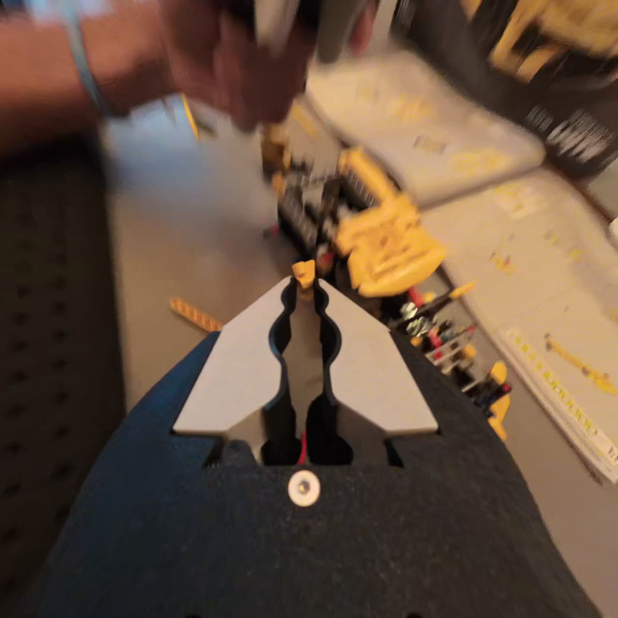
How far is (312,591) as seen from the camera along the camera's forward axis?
0.038 metres

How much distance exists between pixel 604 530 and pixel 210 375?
10.74 inches

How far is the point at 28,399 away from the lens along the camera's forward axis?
0.163 meters

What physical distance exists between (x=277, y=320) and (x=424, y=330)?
13.6cm

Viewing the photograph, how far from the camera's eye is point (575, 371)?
21.7 cm

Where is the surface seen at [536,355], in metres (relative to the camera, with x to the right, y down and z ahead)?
(0.190, 0.039, 0.221)

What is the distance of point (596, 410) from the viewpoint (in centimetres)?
20.5

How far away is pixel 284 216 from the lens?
23.4 centimetres

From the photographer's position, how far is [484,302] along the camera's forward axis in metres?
0.237

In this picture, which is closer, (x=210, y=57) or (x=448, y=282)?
(x=210, y=57)

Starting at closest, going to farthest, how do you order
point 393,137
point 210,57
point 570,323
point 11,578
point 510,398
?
point 11,578
point 210,57
point 510,398
point 570,323
point 393,137

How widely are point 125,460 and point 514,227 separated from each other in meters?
0.348

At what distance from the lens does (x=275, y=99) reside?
0.172 m

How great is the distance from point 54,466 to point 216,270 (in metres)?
0.163

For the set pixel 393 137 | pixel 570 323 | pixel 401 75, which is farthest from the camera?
pixel 401 75

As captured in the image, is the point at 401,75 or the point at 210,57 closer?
the point at 210,57

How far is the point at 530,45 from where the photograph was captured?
304 millimetres

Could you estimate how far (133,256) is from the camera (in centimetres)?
23.3

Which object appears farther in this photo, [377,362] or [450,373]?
[450,373]

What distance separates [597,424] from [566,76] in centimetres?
36.5

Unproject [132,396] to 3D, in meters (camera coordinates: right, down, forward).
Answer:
(-0.127, 0.063, 0.187)

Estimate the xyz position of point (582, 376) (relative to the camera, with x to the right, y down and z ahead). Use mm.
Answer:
(224, 56, 216)

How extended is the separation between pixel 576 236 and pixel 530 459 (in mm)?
237
